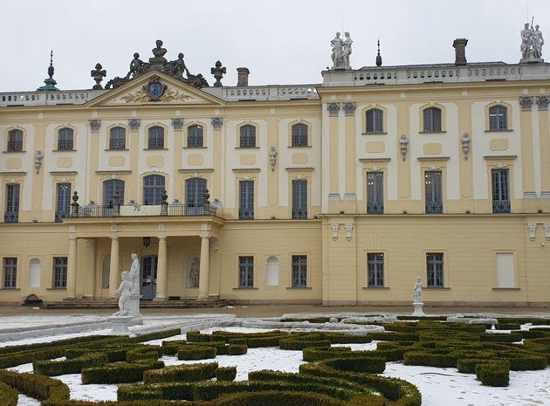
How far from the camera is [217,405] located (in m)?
7.30

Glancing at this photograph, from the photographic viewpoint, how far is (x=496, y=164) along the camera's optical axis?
32.8m

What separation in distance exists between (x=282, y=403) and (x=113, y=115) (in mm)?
30903

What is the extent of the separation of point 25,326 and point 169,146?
1951 cm

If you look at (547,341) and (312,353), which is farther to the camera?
(547,341)

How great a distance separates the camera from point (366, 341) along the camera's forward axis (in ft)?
46.4

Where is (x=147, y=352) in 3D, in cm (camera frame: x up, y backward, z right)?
(-239, -1111, -205)

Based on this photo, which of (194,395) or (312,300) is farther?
(312,300)

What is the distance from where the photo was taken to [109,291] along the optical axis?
34.4m

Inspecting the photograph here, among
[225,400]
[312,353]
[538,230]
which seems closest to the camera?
[225,400]

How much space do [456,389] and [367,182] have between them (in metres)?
24.9

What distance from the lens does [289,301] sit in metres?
34.3

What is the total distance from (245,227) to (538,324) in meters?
18.1

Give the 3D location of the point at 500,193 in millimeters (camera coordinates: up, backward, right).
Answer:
(453, -32688, 10640)

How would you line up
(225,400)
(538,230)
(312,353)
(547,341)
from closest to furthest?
1. (225,400)
2. (312,353)
3. (547,341)
4. (538,230)

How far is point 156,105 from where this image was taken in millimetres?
36156

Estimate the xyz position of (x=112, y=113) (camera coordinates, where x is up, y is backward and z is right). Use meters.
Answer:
(4.69, -36.53, -8.58)

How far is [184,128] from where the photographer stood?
36.1 metres

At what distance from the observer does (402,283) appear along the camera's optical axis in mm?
32531

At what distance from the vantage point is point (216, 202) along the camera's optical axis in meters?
35.3

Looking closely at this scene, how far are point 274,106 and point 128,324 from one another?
19963 millimetres

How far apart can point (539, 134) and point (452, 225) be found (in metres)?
5.95

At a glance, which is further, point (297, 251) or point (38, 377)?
point (297, 251)
